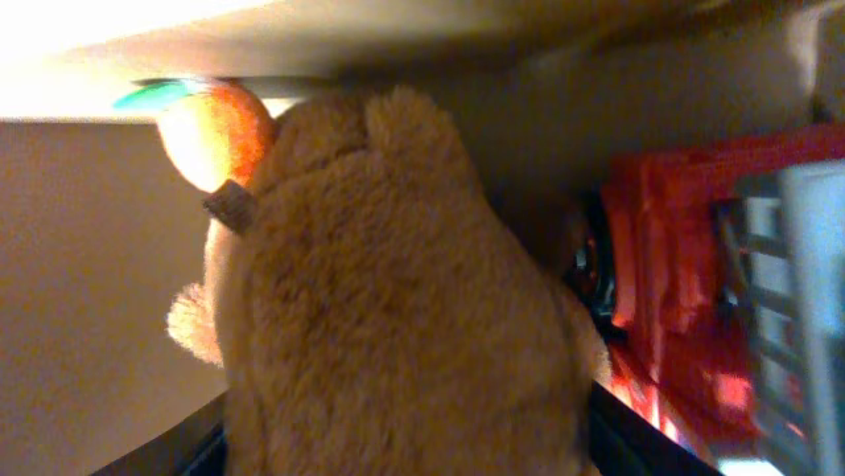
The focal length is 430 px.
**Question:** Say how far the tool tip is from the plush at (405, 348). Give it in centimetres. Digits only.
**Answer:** 3.2

